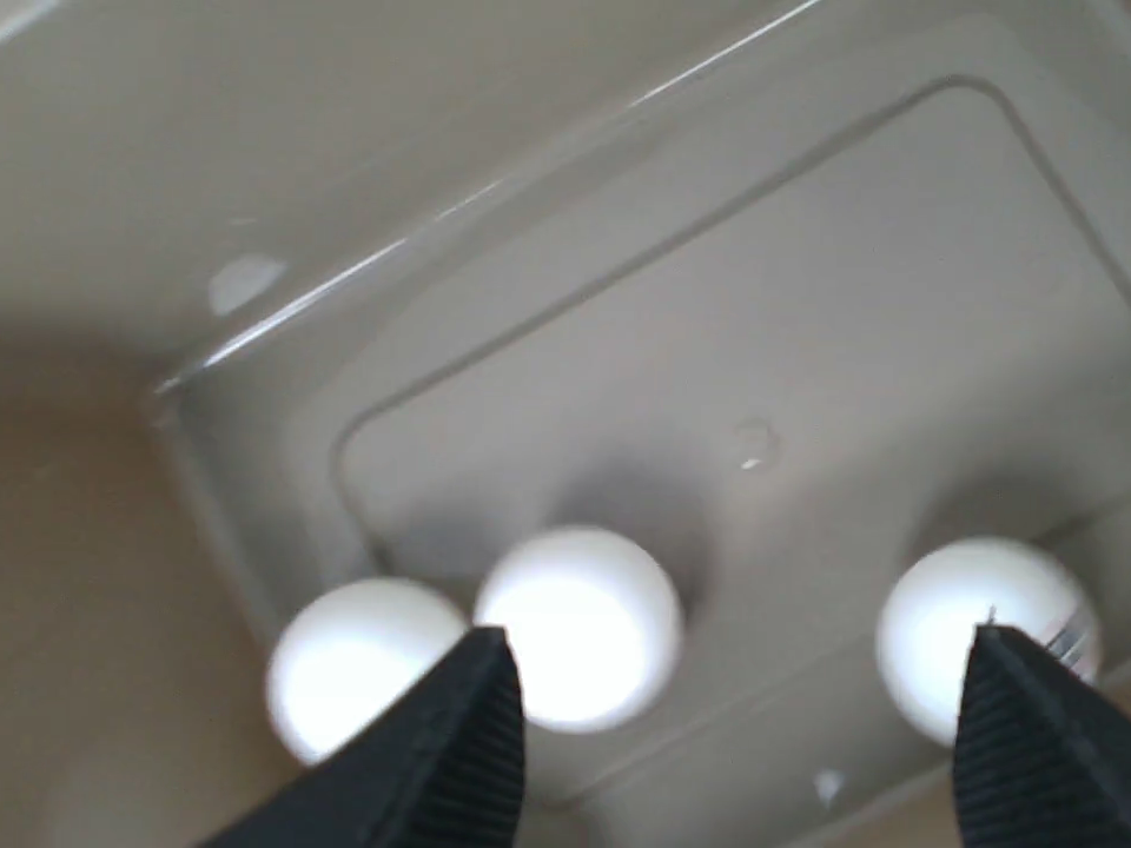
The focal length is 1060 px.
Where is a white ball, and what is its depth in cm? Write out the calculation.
Position in the image: (582, 602)
Endpoints: (539, 536), (634, 716)
Span in the image = √((634 - 539)² + (716 - 536)²) = 204 px
Real span ≈ 4.0 cm
Depth = focal length · real span / span in the image = 1060 · 4.0 / 204 = 20.8 cm
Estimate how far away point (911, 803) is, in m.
0.224
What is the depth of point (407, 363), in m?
0.248
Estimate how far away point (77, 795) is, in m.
0.180
